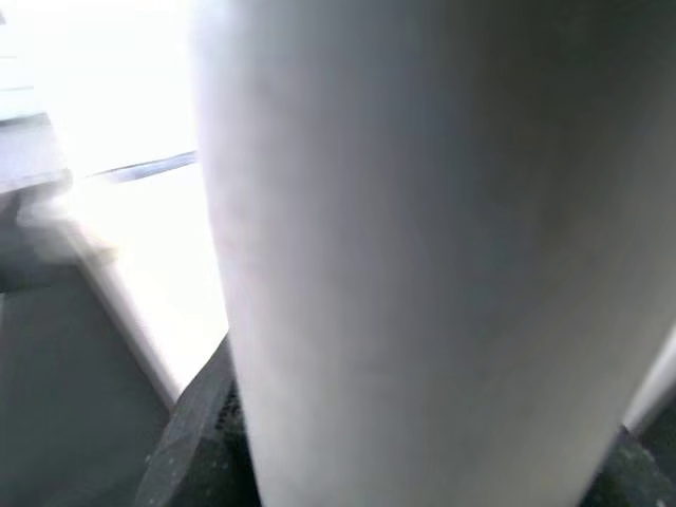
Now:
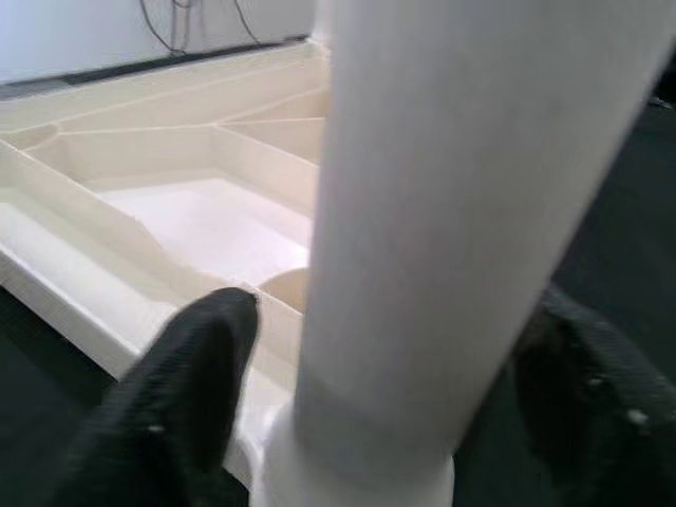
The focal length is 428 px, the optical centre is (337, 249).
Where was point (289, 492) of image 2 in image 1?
out of view
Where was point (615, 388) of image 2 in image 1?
moved
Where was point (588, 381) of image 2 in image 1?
moved
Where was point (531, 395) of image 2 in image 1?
on the gripper
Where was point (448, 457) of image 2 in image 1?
out of view
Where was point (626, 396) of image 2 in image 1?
moved
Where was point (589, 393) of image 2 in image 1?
moved
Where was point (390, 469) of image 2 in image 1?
out of view
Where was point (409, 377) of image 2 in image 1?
out of view
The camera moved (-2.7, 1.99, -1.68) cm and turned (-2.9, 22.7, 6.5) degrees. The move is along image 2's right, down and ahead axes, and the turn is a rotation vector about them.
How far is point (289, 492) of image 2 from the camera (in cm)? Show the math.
Match in image 1: out of view, so can't triangulate
Depth by eye ≈ 8.4 cm
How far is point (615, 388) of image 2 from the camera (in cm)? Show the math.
Match in image 1: it moved, so can't triangulate
Depth by eye ≈ 6.1 cm
